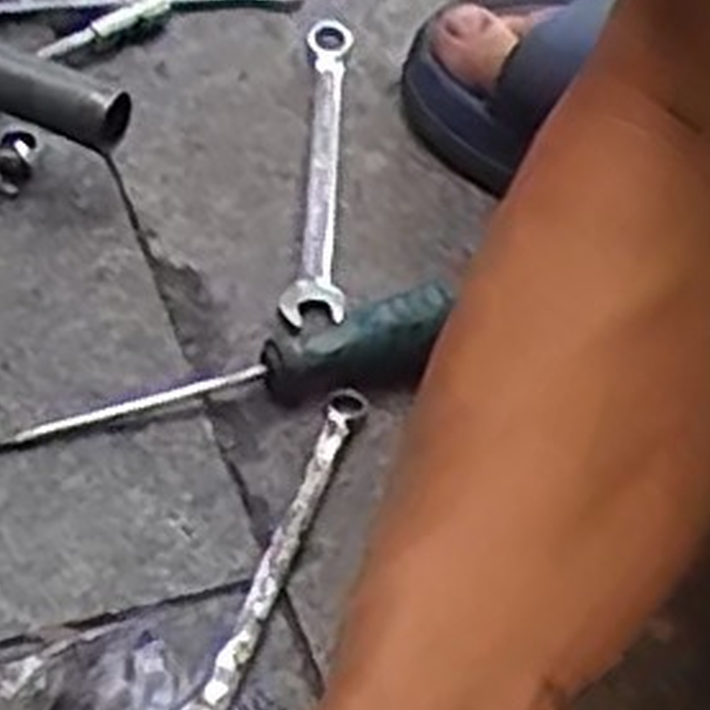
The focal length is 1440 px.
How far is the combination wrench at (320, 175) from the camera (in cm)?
61.3
